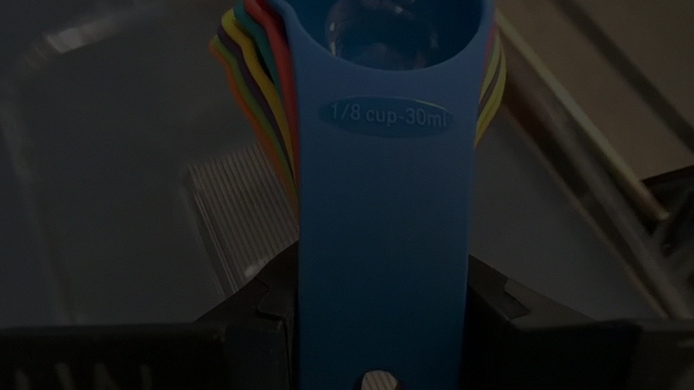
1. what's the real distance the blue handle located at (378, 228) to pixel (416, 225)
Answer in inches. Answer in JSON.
{"result_in": 0.3}
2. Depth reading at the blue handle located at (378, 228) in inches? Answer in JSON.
{"result_in": 2.8}
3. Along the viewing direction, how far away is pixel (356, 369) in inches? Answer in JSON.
{"result_in": 2.8}
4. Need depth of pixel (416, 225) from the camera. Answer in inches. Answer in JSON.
{"result_in": 2.8}
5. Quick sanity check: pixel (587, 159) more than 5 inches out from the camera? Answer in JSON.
{"result": true}
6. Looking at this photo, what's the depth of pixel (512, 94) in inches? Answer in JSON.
{"result_in": 10.5}
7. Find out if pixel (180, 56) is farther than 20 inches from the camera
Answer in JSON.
{"result": false}
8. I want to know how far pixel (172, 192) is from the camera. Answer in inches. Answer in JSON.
{"result_in": 9.2}
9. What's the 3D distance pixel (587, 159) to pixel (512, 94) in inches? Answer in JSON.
{"result_in": 2.8}
